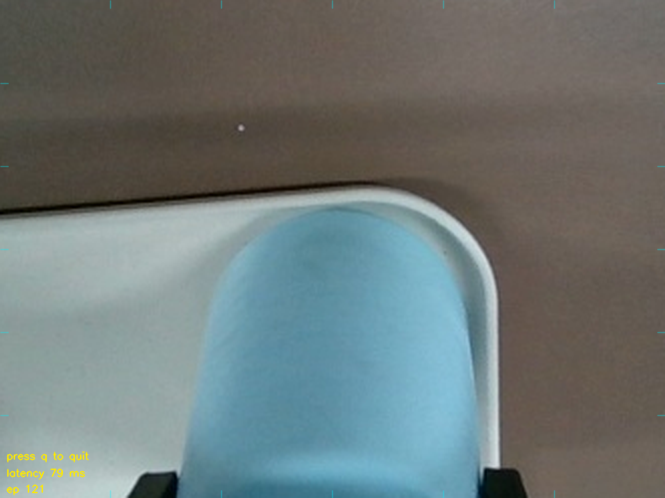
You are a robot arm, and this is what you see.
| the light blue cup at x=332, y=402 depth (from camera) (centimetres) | 14.1 |
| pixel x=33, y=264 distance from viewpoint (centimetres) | 21.2 |
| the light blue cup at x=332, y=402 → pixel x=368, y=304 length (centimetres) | 3.2 |
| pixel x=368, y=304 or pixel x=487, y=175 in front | pixel x=368, y=304 |
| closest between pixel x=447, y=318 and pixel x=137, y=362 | pixel x=447, y=318 |
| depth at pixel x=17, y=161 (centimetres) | 20.3 |
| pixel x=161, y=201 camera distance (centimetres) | 20.9 |
